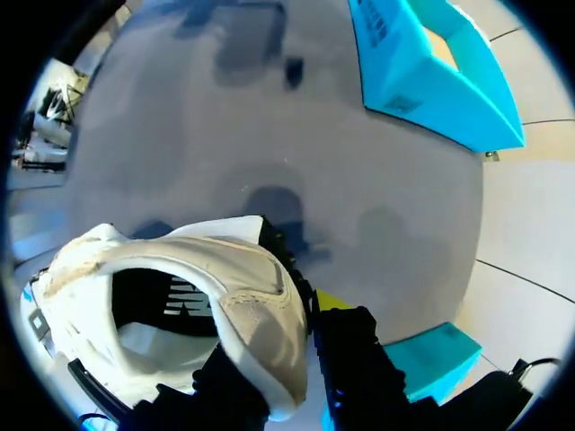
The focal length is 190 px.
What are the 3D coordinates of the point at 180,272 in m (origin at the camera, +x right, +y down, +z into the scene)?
(-0.058, 0.025, 0.076)

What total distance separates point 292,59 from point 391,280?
366 mm

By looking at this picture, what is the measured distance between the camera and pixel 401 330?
0.287 meters

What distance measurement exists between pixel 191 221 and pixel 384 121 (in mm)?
297

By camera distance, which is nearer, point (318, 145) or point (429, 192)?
point (318, 145)

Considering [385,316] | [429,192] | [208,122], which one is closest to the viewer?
[208,122]

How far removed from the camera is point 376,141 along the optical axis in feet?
0.754

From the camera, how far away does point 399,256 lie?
0.259 metres

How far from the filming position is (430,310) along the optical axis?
292 millimetres

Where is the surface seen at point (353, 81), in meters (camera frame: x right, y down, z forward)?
(0.078, -0.204, 0.213)

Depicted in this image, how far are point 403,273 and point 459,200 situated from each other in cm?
18.4

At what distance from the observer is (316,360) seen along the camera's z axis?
270 millimetres

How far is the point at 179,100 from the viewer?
7.34 inches

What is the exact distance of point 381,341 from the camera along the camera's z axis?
28.4cm

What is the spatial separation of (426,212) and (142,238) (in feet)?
1.440

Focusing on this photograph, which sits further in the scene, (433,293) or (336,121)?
(433,293)

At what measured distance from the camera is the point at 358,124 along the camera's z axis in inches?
8.80

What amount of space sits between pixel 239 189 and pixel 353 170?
145 millimetres

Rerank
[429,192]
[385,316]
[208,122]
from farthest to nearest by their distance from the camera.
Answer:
[385,316] > [429,192] > [208,122]

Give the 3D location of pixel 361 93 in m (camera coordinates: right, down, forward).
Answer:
(0.089, -0.183, 0.217)

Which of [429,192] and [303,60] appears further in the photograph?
[429,192]

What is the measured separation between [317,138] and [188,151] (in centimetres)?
16.7

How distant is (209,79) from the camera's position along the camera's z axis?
0.188m
